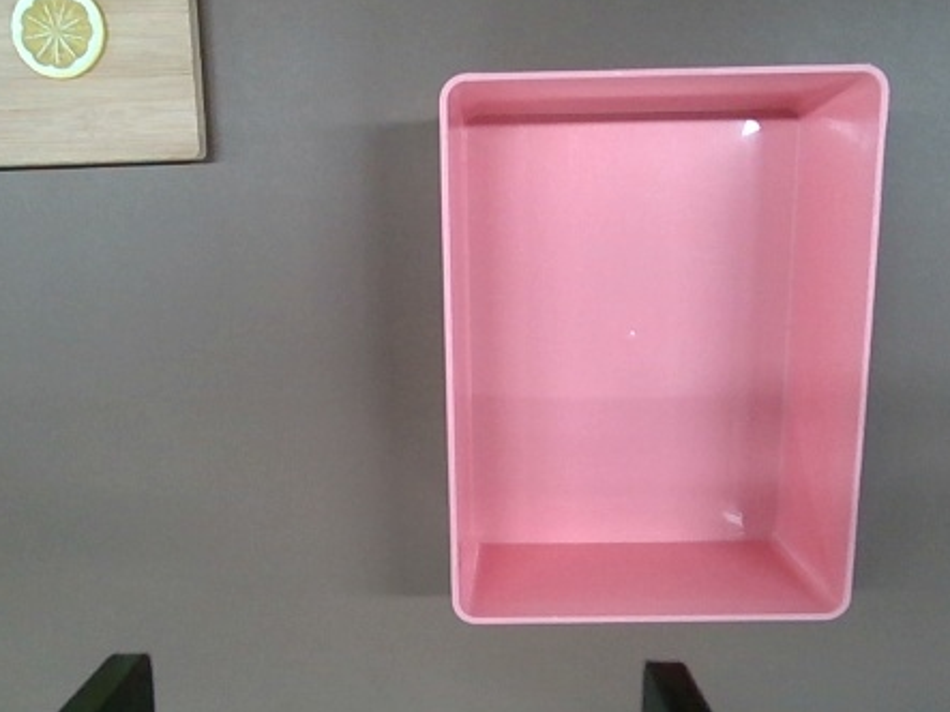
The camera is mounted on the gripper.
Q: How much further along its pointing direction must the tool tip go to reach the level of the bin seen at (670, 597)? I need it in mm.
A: 346 mm
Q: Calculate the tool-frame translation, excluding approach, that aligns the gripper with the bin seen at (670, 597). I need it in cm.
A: right by 14.7 cm, down by 12.2 cm
